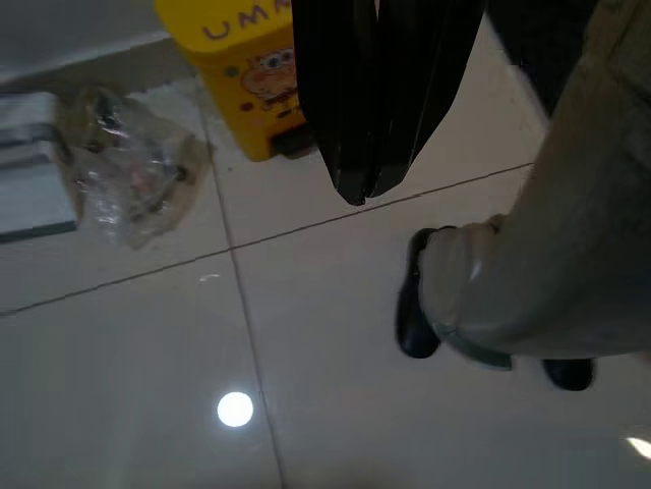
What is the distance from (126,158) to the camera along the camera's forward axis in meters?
0.657

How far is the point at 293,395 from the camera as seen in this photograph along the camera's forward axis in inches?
24.29

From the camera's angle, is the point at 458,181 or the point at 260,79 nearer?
the point at 260,79

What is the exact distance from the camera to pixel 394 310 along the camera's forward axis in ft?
2.073

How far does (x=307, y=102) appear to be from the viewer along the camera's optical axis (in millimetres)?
79

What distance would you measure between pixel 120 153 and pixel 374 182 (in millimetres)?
667

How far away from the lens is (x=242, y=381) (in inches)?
24.34

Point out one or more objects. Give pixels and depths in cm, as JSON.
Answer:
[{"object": "yellow bin", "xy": [239, 60], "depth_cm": 44.3}]

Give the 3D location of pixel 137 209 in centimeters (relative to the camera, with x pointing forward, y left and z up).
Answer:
(66.0, 30.1, 4.9)

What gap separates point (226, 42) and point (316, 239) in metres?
0.316

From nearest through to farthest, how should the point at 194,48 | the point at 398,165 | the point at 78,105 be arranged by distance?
the point at 398,165
the point at 194,48
the point at 78,105

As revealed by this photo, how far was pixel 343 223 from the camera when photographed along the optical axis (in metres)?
0.645

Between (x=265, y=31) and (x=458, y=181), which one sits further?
(x=458, y=181)

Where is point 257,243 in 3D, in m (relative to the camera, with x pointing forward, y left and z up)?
(0.648, 0.106, -0.006)

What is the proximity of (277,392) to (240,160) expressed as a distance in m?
0.367

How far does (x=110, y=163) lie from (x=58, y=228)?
0.410 ft

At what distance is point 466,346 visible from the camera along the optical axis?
34.4cm

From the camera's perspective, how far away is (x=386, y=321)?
628 mm
